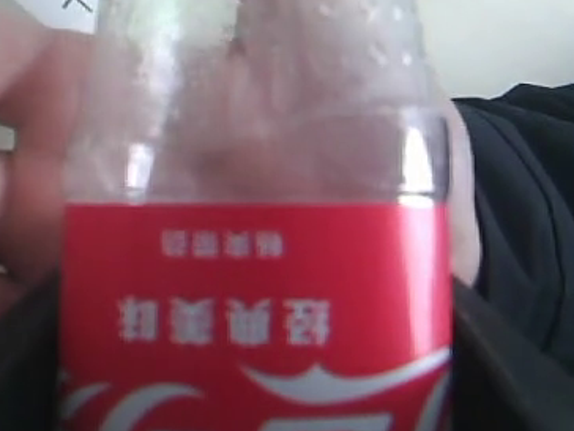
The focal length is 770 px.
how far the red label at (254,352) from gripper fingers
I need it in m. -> 0.040 meters.
